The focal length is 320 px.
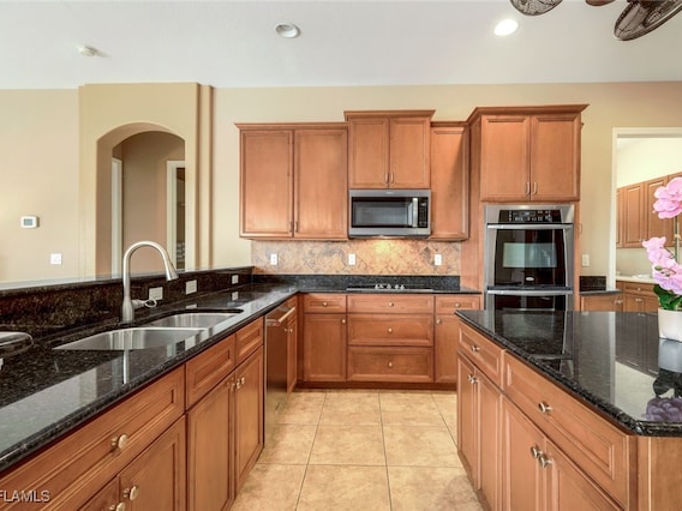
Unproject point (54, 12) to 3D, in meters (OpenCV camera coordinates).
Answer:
(-2.23, -1.90, 2.59)

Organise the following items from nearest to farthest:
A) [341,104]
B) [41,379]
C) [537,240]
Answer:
[41,379] → [537,240] → [341,104]

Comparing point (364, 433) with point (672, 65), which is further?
point (672, 65)

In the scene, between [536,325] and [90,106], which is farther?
[90,106]

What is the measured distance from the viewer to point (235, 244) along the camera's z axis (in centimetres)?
360

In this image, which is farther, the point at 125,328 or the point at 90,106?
the point at 90,106

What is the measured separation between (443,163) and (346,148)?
976mm

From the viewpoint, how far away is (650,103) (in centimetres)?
323

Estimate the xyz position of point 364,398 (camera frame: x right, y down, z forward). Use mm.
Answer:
(210, 1253, 2789)

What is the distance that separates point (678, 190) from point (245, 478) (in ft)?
7.29

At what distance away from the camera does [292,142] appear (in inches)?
126

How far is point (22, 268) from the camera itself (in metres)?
3.72

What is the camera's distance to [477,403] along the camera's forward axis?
4.86 ft

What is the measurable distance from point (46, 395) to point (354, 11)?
280cm

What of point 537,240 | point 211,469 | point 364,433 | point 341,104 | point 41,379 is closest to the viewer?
point 41,379

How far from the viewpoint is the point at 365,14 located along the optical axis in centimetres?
241

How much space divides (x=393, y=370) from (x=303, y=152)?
2.26m

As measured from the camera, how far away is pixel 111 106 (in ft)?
11.7

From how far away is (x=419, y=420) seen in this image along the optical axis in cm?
242

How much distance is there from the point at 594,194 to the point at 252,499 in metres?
3.98

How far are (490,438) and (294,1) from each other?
2957 millimetres

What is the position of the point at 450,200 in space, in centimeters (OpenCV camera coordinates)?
(109, -54, 312)

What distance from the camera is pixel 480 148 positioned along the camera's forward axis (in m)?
2.82
